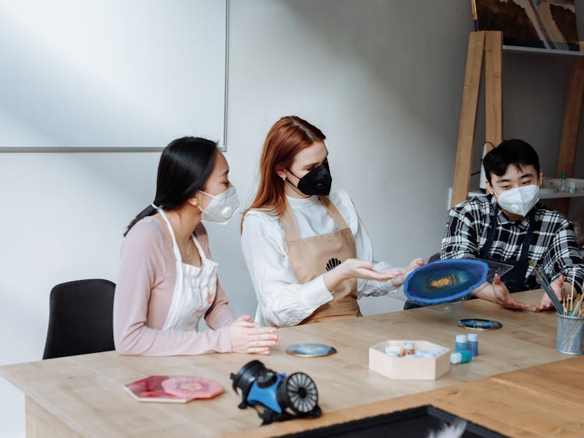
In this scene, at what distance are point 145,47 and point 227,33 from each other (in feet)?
1.31

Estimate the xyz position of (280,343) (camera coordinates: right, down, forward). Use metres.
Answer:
(-0.03, 0.34, 2.03)

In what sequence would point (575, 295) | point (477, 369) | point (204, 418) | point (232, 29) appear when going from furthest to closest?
point (232, 29)
point (575, 295)
point (477, 369)
point (204, 418)

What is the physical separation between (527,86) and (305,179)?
2.65m

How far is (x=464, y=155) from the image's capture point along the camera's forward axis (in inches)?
158

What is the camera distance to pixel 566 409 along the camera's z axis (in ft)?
5.21

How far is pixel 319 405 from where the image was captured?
155cm

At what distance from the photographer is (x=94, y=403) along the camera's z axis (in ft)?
5.07

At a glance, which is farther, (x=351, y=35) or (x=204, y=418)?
(x=351, y=35)

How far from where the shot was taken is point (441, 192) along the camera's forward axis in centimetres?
430

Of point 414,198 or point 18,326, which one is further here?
point 414,198

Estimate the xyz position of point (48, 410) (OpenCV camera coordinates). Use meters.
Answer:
(-0.50, 0.39, 1.54)

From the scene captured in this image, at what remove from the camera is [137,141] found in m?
3.08

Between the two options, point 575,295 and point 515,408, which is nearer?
point 515,408

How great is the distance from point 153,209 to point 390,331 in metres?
0.79

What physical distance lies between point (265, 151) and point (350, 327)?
783 mm

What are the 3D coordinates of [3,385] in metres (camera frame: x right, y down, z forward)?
(-1.10, 0.64, 2.86)

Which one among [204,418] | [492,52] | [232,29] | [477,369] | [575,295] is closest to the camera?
[204,418]

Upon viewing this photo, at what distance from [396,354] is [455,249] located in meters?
1.19

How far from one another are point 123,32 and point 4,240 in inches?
37.0

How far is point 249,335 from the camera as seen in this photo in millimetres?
1920

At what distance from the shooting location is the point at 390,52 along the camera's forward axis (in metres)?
3.94

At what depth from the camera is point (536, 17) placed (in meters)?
4.23
